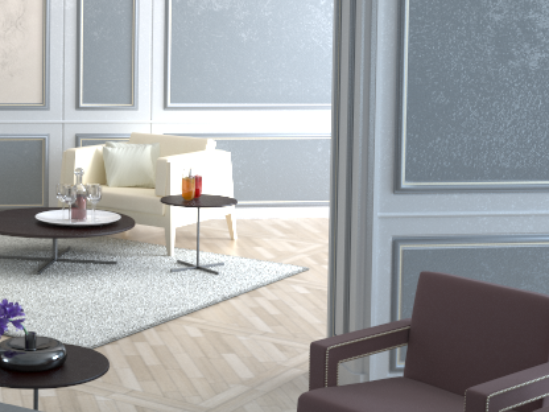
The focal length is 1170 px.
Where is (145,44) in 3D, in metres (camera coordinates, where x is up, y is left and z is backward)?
(1.06, 0.84, -7.64)

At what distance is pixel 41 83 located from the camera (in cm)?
749

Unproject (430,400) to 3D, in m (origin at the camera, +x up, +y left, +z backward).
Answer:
(-0.52, -0.41, -3.32)

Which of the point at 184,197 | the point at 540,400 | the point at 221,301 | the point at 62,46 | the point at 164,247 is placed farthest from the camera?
the point at 62,46

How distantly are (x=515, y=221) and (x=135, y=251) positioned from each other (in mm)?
2824

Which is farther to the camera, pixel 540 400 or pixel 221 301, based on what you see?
pixel 221 301

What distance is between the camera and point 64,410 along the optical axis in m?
4.11

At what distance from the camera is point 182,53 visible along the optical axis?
772cm

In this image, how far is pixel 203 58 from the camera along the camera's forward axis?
25.5ft

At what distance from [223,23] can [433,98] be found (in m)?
3.65

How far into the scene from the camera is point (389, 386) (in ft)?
11.2

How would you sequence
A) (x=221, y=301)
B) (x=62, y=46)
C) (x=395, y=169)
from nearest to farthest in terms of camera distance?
(x=395, y=169) → (x=221, y=301) → (x=62, y=46)

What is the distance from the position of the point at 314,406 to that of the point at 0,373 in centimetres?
85

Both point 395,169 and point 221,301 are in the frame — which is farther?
point 221,301

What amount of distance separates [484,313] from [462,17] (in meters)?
1.32

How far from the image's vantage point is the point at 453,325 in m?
3.49

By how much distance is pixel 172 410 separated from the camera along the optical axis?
13.7 ft

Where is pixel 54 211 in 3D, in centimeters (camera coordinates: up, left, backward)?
(-4, 123, -651)

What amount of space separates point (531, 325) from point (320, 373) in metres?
0.58

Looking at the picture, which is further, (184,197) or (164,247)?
(164,247)

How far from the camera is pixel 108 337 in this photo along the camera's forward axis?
4980mm

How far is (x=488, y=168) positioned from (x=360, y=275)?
61 cm

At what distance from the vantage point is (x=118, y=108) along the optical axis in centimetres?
766
